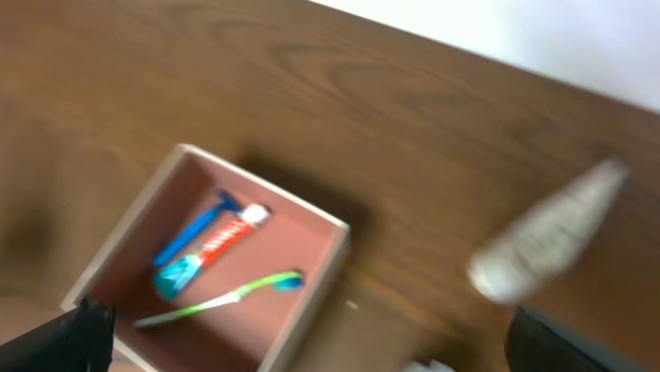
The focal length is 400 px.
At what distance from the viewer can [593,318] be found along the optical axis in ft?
1.314

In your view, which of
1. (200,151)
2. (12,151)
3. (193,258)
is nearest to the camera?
(200,151)

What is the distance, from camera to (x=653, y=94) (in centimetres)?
45.7

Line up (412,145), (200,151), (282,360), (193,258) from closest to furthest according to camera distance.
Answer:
(282,360) → (200,151) → (193,258) → (412,145)

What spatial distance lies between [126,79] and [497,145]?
0.511m

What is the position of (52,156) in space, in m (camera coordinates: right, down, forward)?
(-0.379, -0.041, 0.524)

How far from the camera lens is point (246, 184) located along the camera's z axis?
42.1 centimetres

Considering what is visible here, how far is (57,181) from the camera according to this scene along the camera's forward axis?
0.508 m

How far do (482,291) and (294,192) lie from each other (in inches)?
8.94

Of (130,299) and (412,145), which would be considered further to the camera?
(412,145)

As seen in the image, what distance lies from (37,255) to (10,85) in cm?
29.4

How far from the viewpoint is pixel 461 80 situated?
0.518 m

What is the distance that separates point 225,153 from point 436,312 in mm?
309

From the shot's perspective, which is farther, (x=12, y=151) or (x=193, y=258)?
(x=12, y=151)

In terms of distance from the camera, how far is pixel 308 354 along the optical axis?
0.406 m

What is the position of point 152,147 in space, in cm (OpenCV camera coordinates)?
(-23.5, -5.1, 51.7)

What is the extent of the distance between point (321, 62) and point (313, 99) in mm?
61

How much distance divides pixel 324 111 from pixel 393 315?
10.27 inches

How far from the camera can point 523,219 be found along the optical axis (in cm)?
44.4

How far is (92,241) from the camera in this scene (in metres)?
0.471

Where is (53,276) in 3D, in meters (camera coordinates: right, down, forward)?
(-0.330, 0.108, 0.457)

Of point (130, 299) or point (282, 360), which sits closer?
point (282, 360)

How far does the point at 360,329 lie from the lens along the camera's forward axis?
16.21 inches
